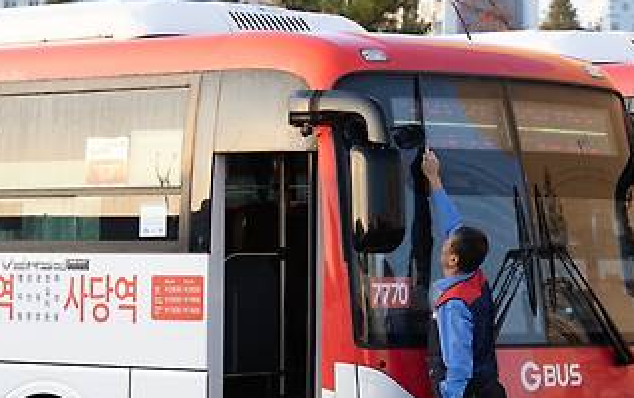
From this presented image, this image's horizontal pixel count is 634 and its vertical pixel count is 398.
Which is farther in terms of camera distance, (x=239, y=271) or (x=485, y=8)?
(x=485, y=8)

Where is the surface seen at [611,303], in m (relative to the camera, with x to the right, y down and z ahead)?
(1.54, 0.55, 14.39)

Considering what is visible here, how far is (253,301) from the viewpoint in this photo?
48.7ft

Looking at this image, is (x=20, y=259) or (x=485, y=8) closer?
(x=20, y=259)

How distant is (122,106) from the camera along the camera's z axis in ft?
49.4

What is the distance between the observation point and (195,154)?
47.6ft

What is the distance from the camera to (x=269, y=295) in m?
14.9

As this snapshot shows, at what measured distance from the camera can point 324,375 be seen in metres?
13.7

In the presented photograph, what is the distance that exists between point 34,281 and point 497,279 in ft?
9.22

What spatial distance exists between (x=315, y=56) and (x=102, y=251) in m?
1.76

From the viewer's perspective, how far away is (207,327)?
1428 cm

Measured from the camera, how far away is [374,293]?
44.7 feet

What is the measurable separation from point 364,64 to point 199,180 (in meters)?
1.15

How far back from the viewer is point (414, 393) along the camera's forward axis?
13.6 m

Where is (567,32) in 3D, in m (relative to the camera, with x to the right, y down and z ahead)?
(1.62, -1.07, 17.82)

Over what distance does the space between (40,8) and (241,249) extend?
2.40 metres

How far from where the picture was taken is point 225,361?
1460cm

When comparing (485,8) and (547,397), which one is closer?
(547,397)

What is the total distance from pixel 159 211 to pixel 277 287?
2.57 feet

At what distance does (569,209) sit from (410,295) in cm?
118

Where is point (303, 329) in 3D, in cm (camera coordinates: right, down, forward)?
(-8, 70, 1482)
